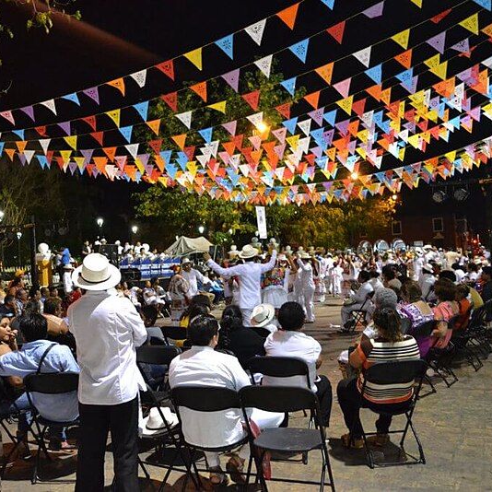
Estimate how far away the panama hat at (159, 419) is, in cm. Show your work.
Opposite edges: (139, 426), (176, 414)
True size ~ 30.4 cm
Apparent size = sqrt((176 - 139)**2 + (426 - 414)**2) = 39 px
Focal length ~ 590 px
Distance = focal length * true size / apparent size = 590 * 30.4 / 39 = 459.9 cm
